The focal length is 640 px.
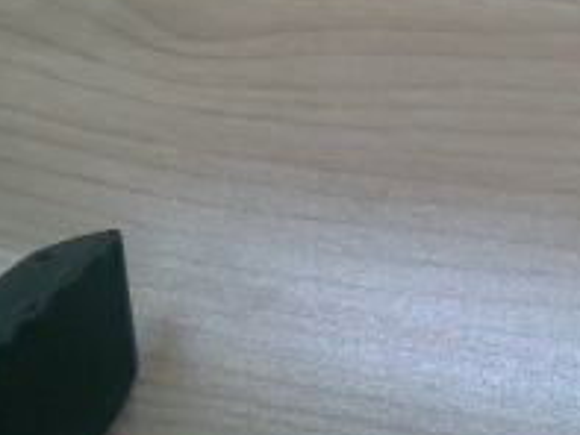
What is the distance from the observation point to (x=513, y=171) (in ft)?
0.365

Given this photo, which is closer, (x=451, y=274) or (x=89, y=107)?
(x=451, y=274)

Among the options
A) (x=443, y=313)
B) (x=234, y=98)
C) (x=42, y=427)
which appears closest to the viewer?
(x=42, y=427)

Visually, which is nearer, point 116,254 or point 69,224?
point 116,254

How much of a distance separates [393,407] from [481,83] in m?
0.064

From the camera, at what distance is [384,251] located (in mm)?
107

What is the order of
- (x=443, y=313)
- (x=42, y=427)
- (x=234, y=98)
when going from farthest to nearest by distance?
(x=234, y=98) → (x=443, y=313) → (x=42, y=427)

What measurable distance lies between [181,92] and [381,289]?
0.183 feet

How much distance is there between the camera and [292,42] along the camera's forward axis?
13.0cm

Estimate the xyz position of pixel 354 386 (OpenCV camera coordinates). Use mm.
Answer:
(10, 26, 98)

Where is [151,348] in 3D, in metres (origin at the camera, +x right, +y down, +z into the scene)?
(-0.021, 0.021, 0.105)

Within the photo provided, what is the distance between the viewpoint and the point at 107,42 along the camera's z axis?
0.445 feet

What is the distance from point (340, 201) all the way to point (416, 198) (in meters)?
0.013

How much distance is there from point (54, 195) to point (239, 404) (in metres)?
0.051

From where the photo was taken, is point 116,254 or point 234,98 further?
point 234,98

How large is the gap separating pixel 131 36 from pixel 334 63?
42 millimetres

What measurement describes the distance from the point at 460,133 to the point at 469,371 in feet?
0.146

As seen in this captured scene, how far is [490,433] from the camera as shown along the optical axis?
9.3 centimetres

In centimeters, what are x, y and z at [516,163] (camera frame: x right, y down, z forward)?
(4.1, -1.0, 11.2)

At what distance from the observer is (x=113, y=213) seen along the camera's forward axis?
0.384 feet

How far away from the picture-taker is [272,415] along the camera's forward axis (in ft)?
0.321

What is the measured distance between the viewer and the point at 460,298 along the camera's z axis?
0.102m

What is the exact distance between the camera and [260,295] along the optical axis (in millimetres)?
107
